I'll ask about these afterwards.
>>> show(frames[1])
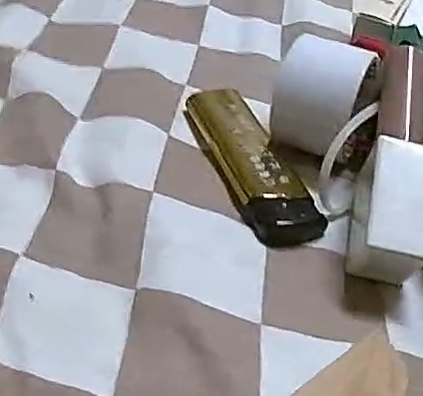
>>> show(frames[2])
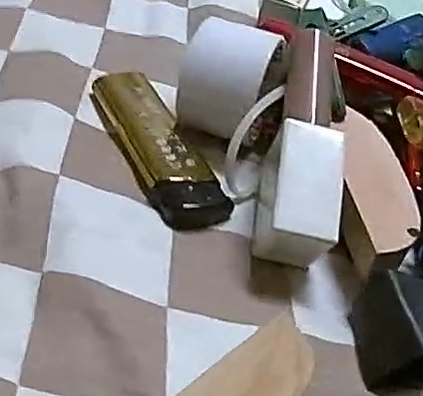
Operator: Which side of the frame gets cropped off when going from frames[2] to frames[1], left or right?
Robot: right
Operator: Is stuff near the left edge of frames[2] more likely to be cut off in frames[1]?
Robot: no
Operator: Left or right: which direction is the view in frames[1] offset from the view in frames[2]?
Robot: left
